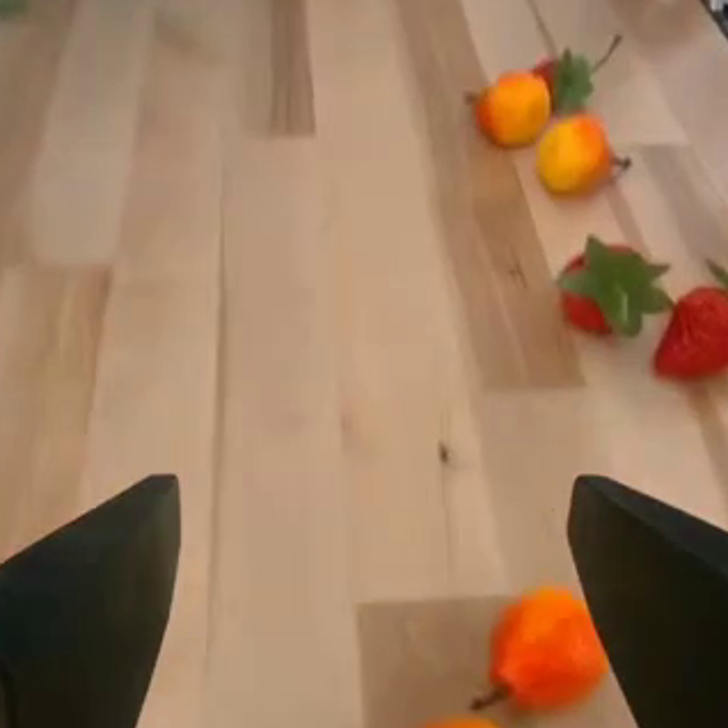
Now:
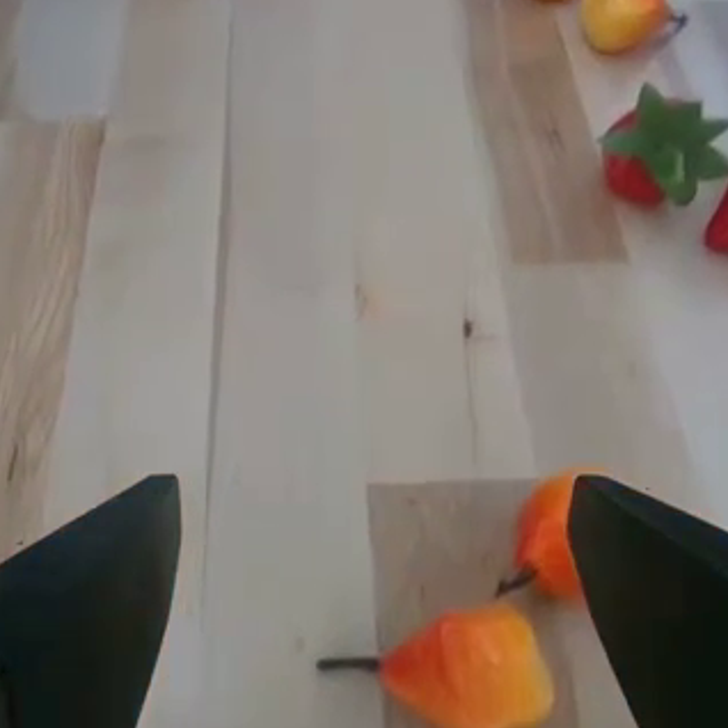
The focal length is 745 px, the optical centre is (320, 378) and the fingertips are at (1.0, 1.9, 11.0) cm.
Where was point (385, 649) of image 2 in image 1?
out of view
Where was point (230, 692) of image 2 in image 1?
out of view
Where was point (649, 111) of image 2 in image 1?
[595, 257]
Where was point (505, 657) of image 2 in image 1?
out of view
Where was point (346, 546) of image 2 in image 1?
[337, 664]
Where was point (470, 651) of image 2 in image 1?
out of view
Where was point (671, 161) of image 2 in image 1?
[618, 301]
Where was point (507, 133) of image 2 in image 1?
[473, 268]
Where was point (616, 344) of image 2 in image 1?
[578, 465]
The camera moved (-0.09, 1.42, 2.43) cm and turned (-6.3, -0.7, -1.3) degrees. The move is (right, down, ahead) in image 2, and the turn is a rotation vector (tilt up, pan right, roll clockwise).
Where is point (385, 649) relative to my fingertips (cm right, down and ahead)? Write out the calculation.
Match in image 1: out of view, so can't triangulate
Depth ≈ 18.0 cm
Right of the camera = (x - centre x) × depth / focal length = (385 - 320) × 18.0 / 745 = 1.6 cm
Down from the camera = (y - centre y) × depth / focal length = (649 - 378) × 18.0 / 745 = 6.5 cm
From the fingertips = (right, down, depth) - fingertips = (1.6, 6.5, 18.0) - (1.0, 1.9, 11.0) = (0.6, 4.6, 7.0) cm
Is that point where the fingertips would close? no
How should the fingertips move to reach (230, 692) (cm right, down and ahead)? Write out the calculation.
Match in image 1: out of view, so can't triangulate
Depth ≈ 17.5 cm
Right of the camera = (x - centre x) × depth / focal length = (230 - 320) × 17.5 / 745 = -2.1 cm
Down from the camera = (y - centre y) × depth / focal length = (692 - 378) × 17.5 / 745 = 7.4 cm
From the fingertips = (right, down, depth) - fingertips = (-2.1, 7.4, 17.5) - (1.0, 1.9, 11.0) = (-3.1, 5.5, 6.5) cm
Is that point where the fingertips would close? no
